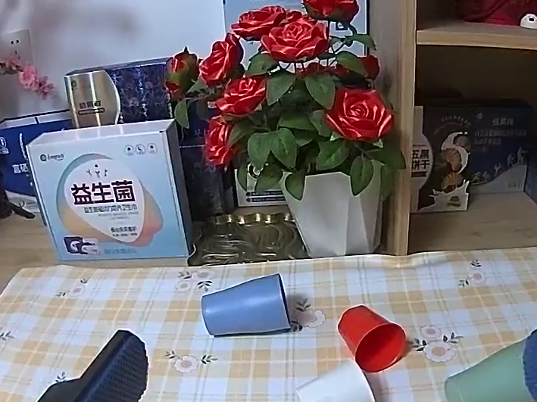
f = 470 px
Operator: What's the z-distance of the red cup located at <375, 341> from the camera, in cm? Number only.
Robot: 53.9
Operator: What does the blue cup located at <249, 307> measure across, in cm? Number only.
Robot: 6.4
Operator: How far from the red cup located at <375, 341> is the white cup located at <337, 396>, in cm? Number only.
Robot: 12.0
